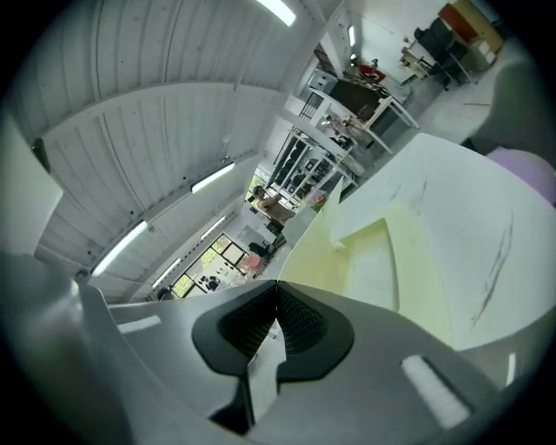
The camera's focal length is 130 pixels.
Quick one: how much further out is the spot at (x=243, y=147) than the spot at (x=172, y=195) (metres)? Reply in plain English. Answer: Along the viewing axis, the spot at (x=243, y=147) lies beyond the spot at (x=172, y=195) by 1.21 m.
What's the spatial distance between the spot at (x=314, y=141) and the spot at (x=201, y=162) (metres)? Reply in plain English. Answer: A string stretched from the spot at (x=314, y=141) to the spot at (x=201, y=162) would measure 2.72 m.
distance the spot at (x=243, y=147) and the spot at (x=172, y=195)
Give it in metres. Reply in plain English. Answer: The actual distance between the spot at (x=243, y=147) and the spot at (x=172, y=195) is close to 2.29 m.
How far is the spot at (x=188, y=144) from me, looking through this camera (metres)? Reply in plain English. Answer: The spot at (x=188, y=144) appears at a camera distance of 1.85 m.
